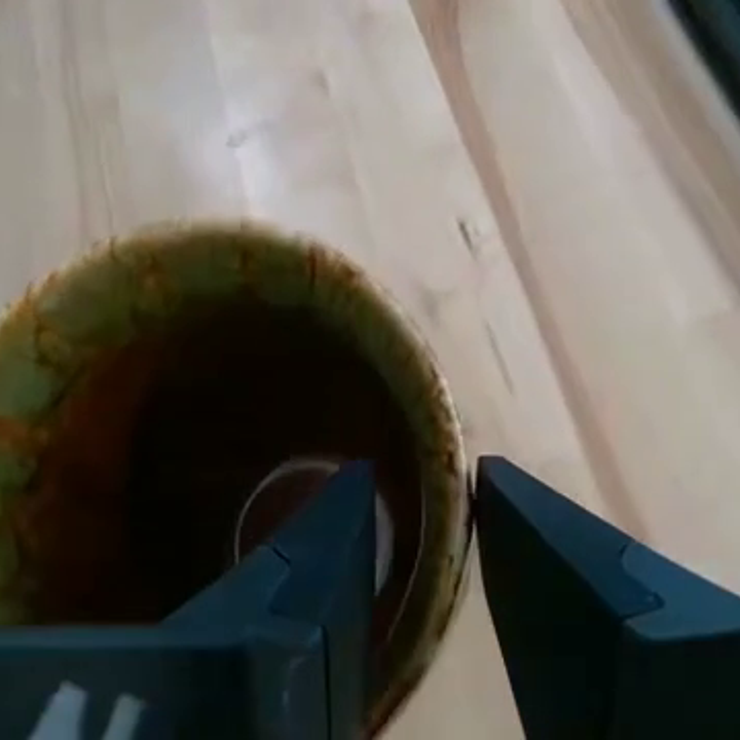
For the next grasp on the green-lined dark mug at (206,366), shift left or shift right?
Left.
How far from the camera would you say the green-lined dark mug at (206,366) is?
Approximately 15.1 cm.
